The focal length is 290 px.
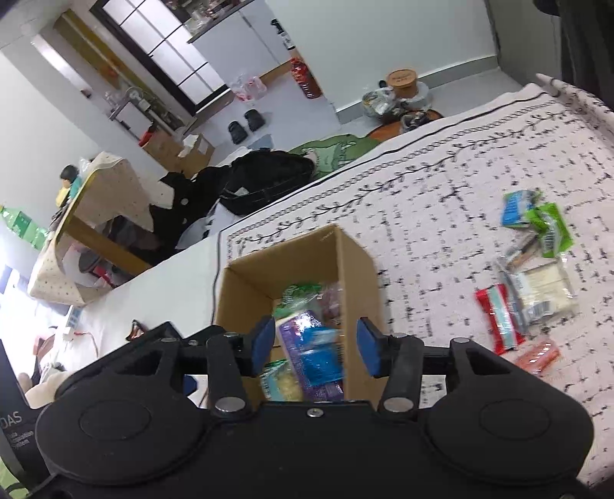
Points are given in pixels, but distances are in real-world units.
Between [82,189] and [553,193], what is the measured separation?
3.199 ft

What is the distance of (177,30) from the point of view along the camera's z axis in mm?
1889

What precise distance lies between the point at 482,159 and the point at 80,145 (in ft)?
5.761

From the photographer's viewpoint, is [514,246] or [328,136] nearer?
[514,246]

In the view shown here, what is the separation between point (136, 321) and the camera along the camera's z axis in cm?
52.6

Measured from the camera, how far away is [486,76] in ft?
3.291

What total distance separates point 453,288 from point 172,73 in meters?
3.204

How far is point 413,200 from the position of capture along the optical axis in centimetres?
35.1

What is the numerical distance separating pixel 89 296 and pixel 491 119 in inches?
43.49

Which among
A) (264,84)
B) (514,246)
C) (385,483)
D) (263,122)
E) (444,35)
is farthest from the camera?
(264,84)

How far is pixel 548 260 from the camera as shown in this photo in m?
0.224

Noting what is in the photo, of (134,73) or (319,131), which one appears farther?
(134,73)

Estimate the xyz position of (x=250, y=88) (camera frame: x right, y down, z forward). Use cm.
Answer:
(-51.7, -130.7, 196.9)

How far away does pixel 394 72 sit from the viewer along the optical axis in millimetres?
1038

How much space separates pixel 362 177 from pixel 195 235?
106.6 cm

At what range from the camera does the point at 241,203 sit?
1013 mm

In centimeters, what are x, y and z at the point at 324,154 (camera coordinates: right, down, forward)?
(4.2, -44.3, 123.4)

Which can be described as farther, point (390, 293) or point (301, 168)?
point (301, 168)

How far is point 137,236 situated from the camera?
1.383m

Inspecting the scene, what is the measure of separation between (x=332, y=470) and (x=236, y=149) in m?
1.863

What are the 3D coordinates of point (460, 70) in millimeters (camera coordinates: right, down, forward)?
(693, -871, 1032)

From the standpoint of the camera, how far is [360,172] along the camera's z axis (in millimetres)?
415

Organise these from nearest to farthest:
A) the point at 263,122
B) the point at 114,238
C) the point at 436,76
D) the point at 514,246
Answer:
the point at 514,246 < the point at 436,76 < the point at 114,238 < the point at 263,122
